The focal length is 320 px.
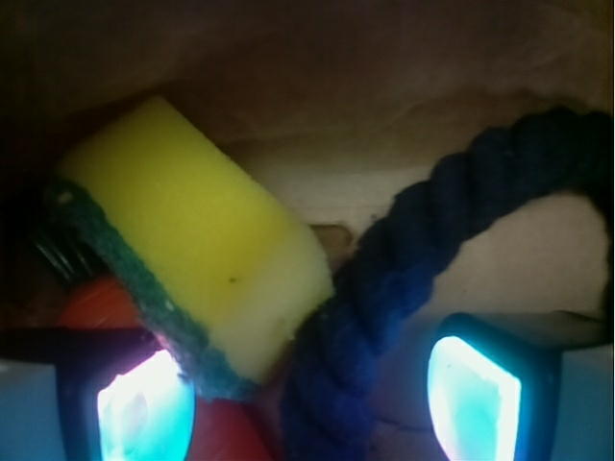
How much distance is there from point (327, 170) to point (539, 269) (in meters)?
0.061

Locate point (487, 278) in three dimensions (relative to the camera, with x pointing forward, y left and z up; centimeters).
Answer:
(8.0, -5.1, -1.1)

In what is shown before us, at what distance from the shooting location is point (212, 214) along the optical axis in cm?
5.5

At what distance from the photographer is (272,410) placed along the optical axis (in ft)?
0.264

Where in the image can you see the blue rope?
(405,287)

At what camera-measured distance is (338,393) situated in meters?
0.056

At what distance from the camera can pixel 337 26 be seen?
0.061m

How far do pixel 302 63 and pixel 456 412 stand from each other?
8.3cm

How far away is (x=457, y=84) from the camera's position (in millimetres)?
72

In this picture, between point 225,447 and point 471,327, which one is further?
point 225,447

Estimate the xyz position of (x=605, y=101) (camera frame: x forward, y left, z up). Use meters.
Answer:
(0.071, -0.081, 0.035)

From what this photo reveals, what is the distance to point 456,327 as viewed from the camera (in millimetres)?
64

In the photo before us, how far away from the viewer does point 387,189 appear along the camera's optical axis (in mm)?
83

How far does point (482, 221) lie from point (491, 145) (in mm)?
15

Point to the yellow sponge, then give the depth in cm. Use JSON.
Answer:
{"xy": [191, 251], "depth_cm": 5.4}

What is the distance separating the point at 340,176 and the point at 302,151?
12mm

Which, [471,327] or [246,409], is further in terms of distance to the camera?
[246,409]

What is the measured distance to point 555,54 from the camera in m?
0.066
